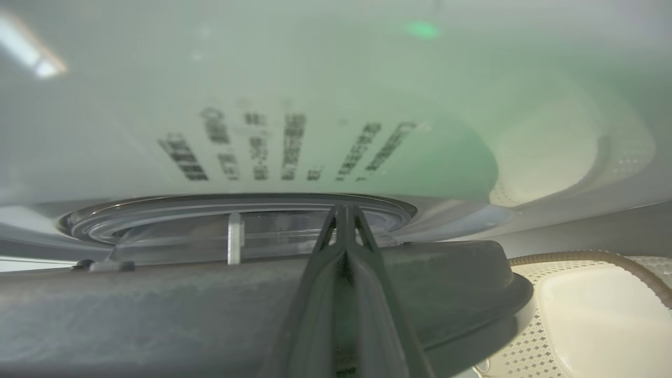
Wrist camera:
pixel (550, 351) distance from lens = 15 inches
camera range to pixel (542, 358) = 15 inches
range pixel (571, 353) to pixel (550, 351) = 1 inch
